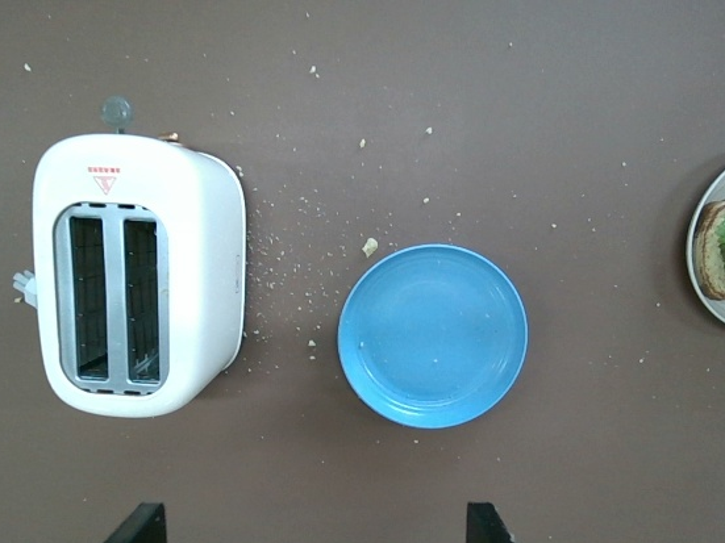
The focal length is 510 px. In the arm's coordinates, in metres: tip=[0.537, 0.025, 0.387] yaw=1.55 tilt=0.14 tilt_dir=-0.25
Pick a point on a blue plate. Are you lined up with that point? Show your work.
Blue plate: at (433, 335)
Where the gripper would land: (351, 301)
Error right in the image ≈ 0.087 m
Error up in the image ≈ -0.043 m
Image right, in the arm's axes = (cos(yaw), sin(yaw)) = (cos(1.55), sin(1.55)) = (0.021, 1.000)
Image up, in the arm's axes = (-sin(yaw), cos(yaw)) = (-1.000, 0.021)
Move = error right × image right + error up × image up = 0.087 × (0.021, 1.000) + (-0.043) × (-1.000, 0.021) = (0.045, 0.086) m
New position = tip + move = (0.537, 0.025) + (0.045, 0.086) = (0.582, 0.111) m
Distance to move = √(0.045² + 0.086²) = 0.097 m
Lined up (within 0.02 m)? 0.097 ≥ 0.02, so no
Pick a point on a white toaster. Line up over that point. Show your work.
White toaster: at (141, 272)
Where the gripper would land: (351, 301)
Error right in the image ≈ -0.166 m
Error up in the image ≈ 0.048 m
Image right, in the arm's axes = (cos(yaw), sin(yaw)) = (cos(1.55), sin(1.55)) = (0.021, 1.000)
Image up, in the arm's axes = (-sin(yaw), cos(yaw)) = (-1.000, 0.021)
Move = error right × image right + error up × image up = -0.166 × (0.021, 1.000) + 0.048 × (-1.000, 0.021) = (-0.051, -0.165) m
New position = tip + move = (0.537, 0.025) + (-0.051, -0.165) = (0.486, -0.140) m
Distance to move = √((-0.051)² + (-0.165)²) = 0.173 m
Already lined up (within 0.02 m)? 0.173 ≥ 0.02, so no
